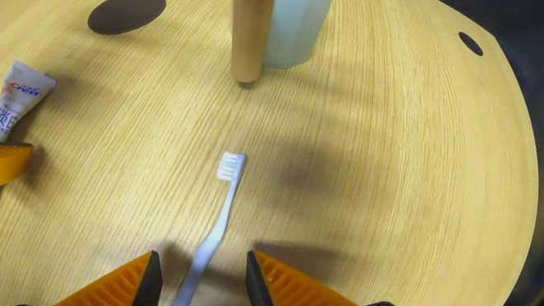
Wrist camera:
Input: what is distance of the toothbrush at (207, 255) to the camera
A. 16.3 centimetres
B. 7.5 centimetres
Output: A.
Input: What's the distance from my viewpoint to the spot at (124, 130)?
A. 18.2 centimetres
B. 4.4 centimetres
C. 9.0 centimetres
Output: A.
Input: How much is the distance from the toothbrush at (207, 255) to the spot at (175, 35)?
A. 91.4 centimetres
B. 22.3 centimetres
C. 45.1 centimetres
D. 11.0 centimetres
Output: B.
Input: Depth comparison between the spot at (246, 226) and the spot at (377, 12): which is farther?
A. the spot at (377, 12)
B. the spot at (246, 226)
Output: A.
